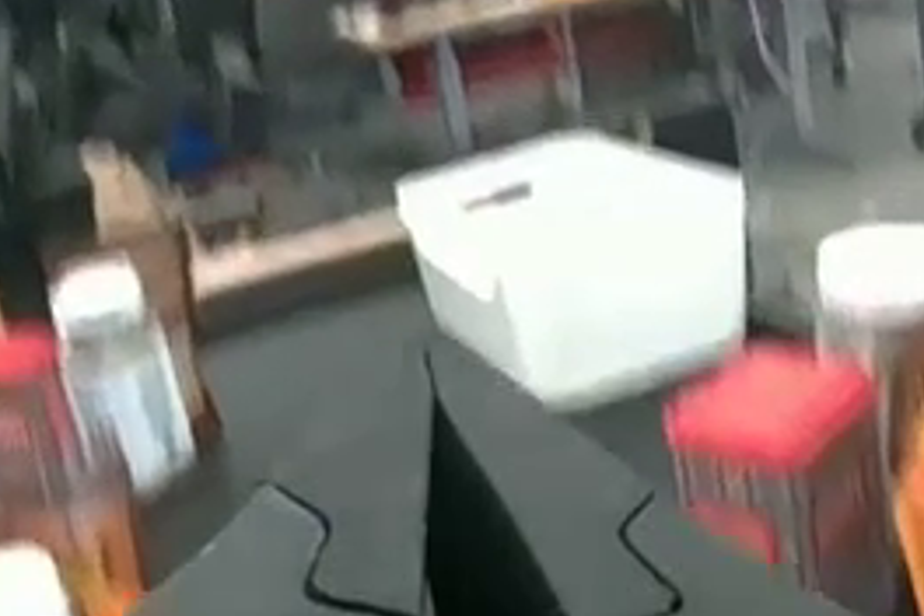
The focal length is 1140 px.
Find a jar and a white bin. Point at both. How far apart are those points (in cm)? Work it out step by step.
Jar: pixel (120, 372), depth ≈ 55.1 cm
White bin: pixel (579, 232), depth ≈ 58.6 cm
Gap across the image ≈ 24.0 cm
Depth gap = 58.6 - 55.1 = 3.5 cm
Total distance = sqrt(gap across the image^2 + depth gap^2) = sqrt(24.0^2 + 3.5^2) = 24.3 cm
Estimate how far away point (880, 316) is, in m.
0.371
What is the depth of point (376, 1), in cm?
396.2
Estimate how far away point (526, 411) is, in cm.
8.6
